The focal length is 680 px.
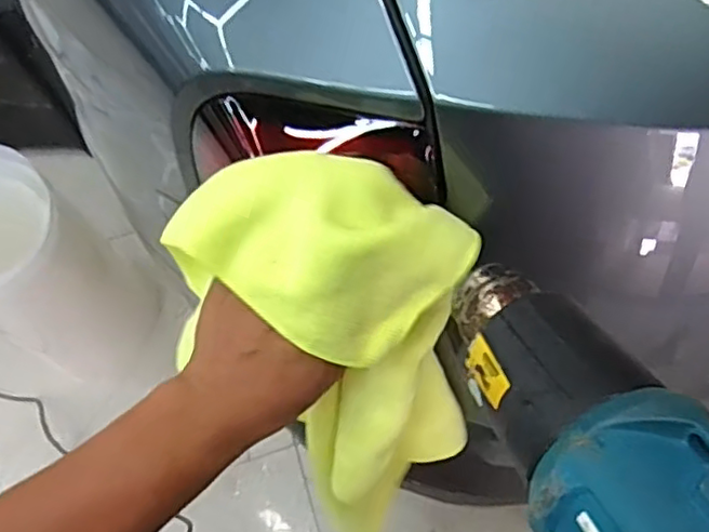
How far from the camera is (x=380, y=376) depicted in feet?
1.430

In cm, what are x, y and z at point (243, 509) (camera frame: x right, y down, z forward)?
(-20.6, 45.9, 128.5)

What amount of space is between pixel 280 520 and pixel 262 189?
103.5 centimetres

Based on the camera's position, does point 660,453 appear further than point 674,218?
No

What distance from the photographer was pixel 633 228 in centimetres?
53.6

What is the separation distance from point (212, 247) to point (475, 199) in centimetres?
14.9

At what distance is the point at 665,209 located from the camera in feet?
1.682

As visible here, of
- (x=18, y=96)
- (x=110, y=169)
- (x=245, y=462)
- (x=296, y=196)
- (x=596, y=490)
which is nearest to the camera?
(x=596, y=490)

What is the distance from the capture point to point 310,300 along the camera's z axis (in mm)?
351

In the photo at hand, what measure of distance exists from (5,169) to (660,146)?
950mm

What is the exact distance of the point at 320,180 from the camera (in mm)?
347

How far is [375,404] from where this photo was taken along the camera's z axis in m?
0.453

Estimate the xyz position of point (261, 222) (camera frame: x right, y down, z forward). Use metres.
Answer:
(-0.047, -0.022, 0.354)

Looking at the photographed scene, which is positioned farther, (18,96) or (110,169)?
(18,96)

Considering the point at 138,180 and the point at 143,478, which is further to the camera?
the point at 138,180

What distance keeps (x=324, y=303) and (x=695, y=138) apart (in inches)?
12.49

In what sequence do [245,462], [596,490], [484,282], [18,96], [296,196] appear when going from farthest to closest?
[18,96] → [245,462] → [296,196] → [484,282] → [596,490]

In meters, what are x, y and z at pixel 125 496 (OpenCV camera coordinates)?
(-0.114, 0.116, 0.350)

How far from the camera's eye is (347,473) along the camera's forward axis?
50.6 cm

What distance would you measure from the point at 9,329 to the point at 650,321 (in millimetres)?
1342

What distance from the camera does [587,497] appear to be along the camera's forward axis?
195 mm

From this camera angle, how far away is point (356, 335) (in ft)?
1.212

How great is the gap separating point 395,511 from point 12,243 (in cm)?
79.7
